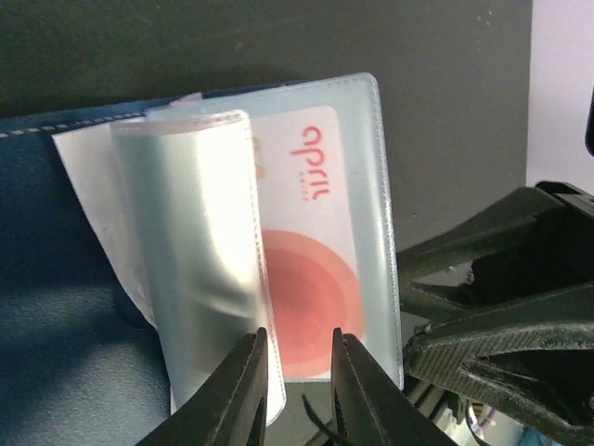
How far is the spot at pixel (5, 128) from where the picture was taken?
0.082m
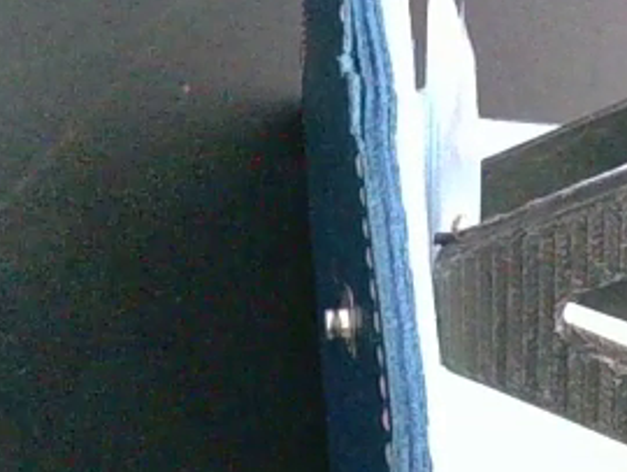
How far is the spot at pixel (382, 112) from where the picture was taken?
0.085m
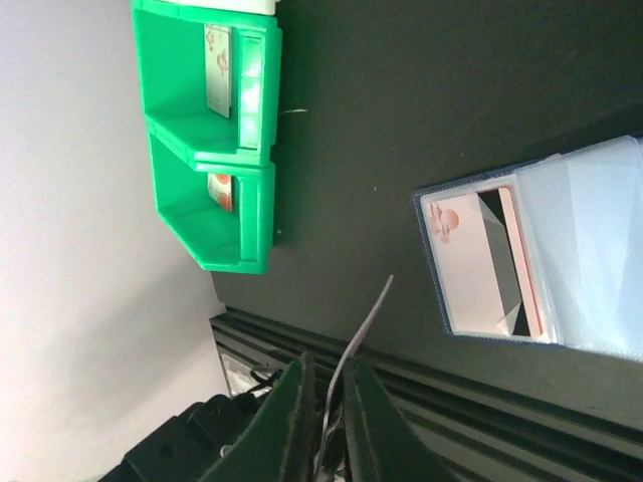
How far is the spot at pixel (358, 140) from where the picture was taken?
0.296m
